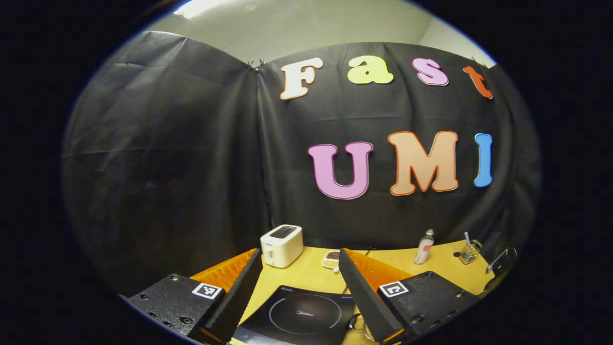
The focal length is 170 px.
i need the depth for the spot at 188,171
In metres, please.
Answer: 0.507m
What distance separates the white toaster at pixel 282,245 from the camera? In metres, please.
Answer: 0.577m
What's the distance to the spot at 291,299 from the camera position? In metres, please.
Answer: 0.335m
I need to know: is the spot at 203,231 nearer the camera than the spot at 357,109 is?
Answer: yes
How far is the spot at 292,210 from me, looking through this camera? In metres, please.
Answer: 0.878m
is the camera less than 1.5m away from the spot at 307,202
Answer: yes
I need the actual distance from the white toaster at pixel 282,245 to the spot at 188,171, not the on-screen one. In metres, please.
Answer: 0.494m
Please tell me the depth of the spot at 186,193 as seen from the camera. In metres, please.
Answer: 0.485m
